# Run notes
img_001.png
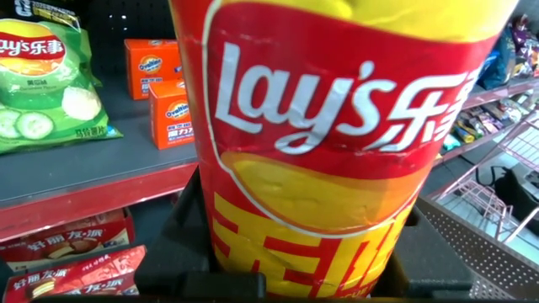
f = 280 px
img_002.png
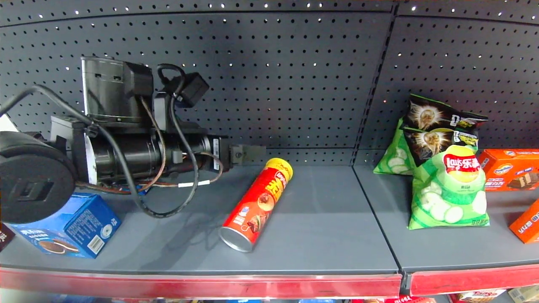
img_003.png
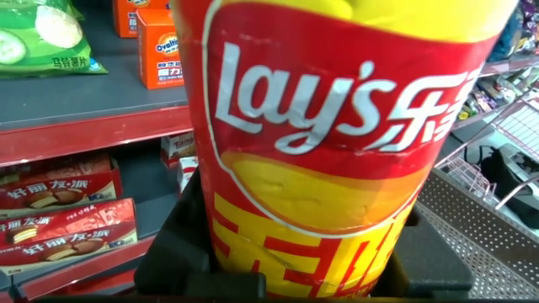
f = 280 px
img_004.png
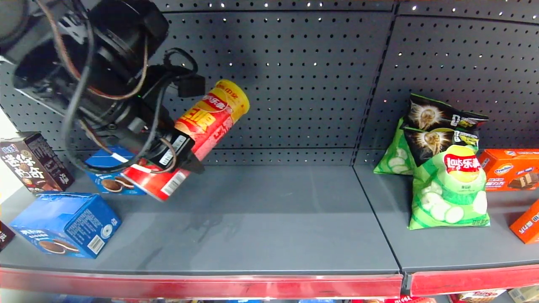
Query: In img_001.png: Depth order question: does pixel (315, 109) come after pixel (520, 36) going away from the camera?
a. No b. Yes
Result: a
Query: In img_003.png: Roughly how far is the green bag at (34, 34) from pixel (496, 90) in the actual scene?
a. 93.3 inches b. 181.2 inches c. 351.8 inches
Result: a
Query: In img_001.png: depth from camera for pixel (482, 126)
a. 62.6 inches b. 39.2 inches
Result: a
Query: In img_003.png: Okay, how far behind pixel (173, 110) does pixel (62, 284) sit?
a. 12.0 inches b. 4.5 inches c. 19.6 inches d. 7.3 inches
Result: d
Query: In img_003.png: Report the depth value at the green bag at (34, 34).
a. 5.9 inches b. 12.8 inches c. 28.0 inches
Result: b
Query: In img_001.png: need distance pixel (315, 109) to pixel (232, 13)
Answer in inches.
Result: 0.8 inches
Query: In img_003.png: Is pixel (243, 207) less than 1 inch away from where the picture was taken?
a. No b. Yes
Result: a
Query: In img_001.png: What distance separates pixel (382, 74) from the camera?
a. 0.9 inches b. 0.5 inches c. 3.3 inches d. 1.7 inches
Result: d
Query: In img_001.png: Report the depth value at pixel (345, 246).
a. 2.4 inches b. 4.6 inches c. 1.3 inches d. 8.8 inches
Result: a
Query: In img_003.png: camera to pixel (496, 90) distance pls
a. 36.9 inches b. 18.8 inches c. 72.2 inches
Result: c
